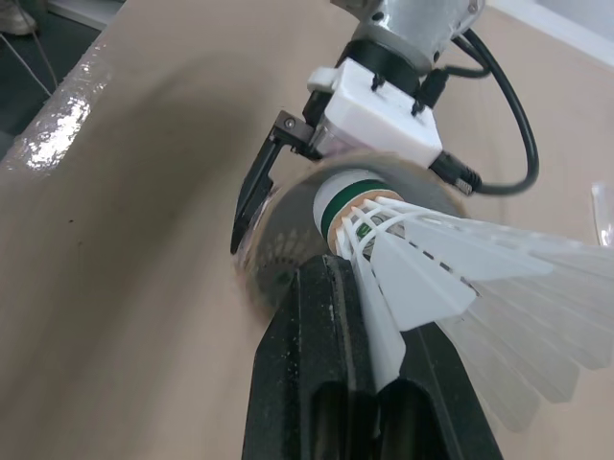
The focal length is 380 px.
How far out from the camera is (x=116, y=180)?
24.0cm

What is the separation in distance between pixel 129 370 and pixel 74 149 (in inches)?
5.75

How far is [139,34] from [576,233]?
448 mm

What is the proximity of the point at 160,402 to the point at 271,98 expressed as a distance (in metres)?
0.241

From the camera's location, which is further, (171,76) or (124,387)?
(171,76)

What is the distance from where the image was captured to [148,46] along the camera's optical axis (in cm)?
30.4

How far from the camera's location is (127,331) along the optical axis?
0.202 m

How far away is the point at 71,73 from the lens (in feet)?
0.886

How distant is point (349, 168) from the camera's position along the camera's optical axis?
140 mm

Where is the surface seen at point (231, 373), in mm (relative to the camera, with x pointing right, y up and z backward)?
(-42, -80, -210)

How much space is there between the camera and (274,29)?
365 millimetres

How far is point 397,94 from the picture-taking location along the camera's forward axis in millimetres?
170

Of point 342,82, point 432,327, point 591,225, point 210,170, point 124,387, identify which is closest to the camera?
point 432,327

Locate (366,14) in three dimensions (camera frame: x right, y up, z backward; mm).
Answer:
(29, 109, -188)

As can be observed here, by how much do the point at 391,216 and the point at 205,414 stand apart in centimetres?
16.0

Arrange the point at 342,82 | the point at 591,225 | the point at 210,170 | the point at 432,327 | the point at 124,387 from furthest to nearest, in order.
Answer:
the point at 591,225 → the point at 210,170 → the point at 124,387 → the point at 342,82 → the point at 432,327

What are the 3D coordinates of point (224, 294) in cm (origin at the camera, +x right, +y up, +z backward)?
(-5.1, -3.9, -22.9)

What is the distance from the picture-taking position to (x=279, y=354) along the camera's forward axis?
0.202ft

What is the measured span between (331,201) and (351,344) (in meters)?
0.071

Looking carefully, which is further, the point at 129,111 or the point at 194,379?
the point at 129,111

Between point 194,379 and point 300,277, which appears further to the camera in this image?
point 194,379

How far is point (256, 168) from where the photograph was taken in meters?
0.188

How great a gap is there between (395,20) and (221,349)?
0.633 feet
